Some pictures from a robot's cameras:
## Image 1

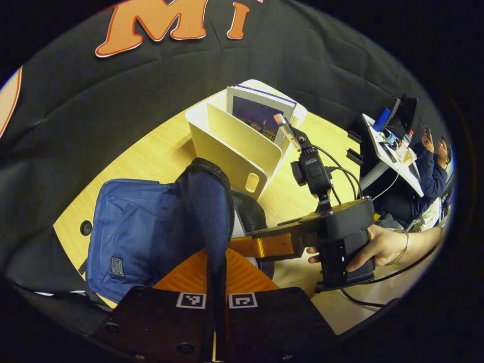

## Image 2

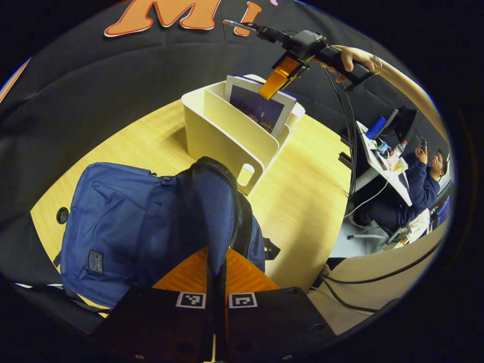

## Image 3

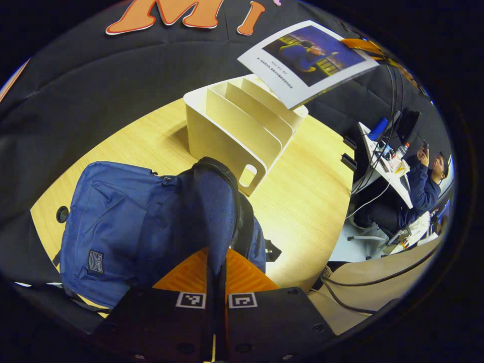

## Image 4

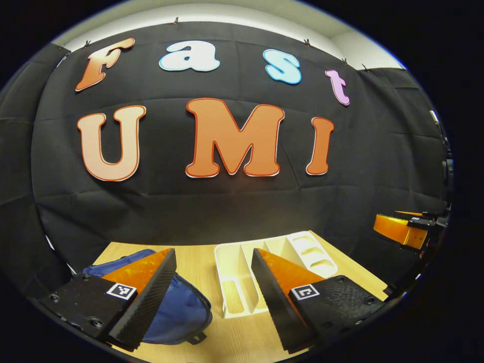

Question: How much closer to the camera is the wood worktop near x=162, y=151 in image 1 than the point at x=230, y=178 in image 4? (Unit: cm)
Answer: 15.7

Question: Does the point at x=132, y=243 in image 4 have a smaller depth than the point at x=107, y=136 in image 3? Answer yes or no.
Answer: No

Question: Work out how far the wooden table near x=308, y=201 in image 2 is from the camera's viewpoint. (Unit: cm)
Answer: 44.5

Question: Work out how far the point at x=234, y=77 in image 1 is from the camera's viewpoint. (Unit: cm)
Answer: 62.9

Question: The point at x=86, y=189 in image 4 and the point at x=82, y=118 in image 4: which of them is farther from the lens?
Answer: point at x=86, y=189 in image 4

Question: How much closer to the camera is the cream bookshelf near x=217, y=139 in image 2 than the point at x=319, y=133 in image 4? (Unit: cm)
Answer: 34.6

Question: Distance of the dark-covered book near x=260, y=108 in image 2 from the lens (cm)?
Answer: 34.0

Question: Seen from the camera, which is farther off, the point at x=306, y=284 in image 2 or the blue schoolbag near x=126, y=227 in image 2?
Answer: point at x=306, y=284 in image 2

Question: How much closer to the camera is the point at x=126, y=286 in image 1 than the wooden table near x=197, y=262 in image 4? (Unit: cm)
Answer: 38.7

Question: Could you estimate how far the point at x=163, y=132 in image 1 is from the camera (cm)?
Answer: 52.0

